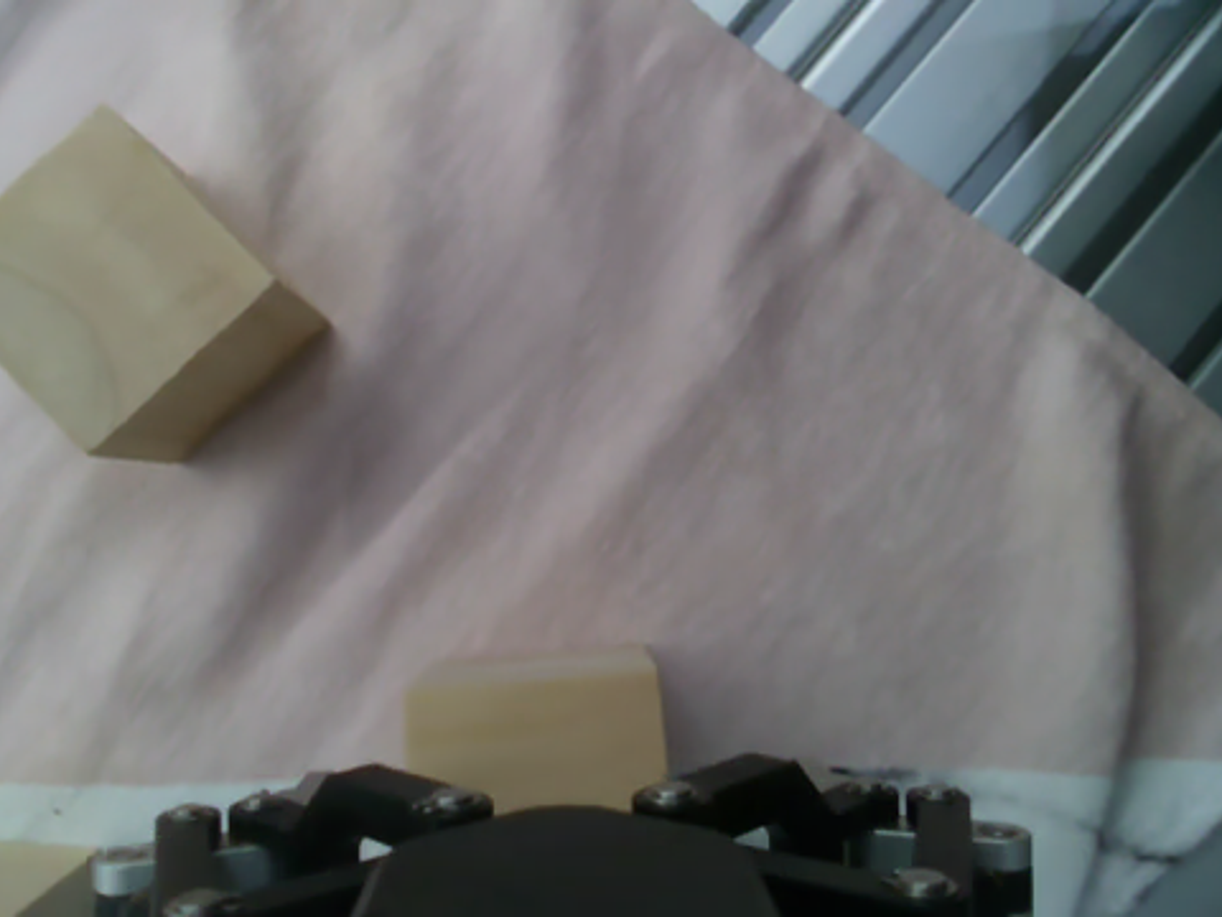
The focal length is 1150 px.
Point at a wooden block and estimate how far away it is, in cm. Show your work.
Position in the image: (108, 291)
Endpoints: (12, 184), (228, 411)
Size in the image = sqrt((228 - 12)**2 + (411 - 184)**2) = 313 px
Physical size ~ 7.6 cm
Depth = focal length * physical size / size in the image = 1150 * 7.6 / 313 = 27.9 cm
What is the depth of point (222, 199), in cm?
33.0
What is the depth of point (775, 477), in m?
0.328
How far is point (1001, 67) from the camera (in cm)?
33.6
